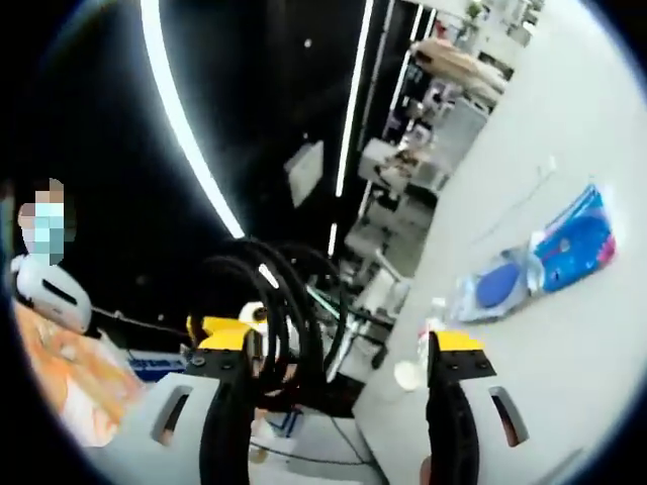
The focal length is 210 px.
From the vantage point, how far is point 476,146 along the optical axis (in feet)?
2.331

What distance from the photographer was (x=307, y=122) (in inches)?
113.43

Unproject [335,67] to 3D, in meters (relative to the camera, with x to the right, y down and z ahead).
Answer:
(0.005, -2.599, 2.523)

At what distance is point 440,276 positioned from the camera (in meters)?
0.599

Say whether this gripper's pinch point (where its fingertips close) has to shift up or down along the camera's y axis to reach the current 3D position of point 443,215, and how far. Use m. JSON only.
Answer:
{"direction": "up", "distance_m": 0.151}

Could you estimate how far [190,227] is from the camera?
2267 millimetres

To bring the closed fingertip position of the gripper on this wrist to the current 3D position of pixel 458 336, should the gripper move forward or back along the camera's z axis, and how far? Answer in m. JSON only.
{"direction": "back", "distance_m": 0.045}

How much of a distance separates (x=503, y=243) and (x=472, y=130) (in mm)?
781

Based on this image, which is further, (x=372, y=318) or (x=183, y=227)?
(x=183, y=227)

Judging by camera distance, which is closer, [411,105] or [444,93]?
[444,93]

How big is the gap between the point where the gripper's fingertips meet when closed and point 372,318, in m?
0.866

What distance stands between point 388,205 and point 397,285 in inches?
98.61

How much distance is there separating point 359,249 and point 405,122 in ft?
9.496

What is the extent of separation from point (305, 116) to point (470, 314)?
10.479 feet

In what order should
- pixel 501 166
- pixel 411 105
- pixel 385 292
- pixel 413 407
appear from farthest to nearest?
1. pixel 411 105
2. pixel 385 292
3. pixel 501 166
4. pixel 413 407

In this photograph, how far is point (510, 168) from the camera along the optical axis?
377 mm

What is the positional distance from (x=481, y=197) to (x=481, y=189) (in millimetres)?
43

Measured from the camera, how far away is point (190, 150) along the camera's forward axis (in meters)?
1.421

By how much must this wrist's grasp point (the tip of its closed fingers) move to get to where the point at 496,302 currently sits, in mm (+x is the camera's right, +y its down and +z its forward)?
(247, 49, 130)

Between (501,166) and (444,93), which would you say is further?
(444,93)

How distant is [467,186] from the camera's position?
67.6 centimetres

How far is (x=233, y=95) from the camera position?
5.520 ft

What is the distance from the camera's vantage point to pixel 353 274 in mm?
5106

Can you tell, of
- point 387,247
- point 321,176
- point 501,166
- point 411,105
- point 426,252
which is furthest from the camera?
point 387,247

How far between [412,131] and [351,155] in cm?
149.8

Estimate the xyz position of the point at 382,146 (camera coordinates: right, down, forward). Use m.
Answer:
(0.924, -1.762, 3.818)

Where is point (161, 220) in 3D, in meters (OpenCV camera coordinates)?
(-1.962, -0.184, 1.834)
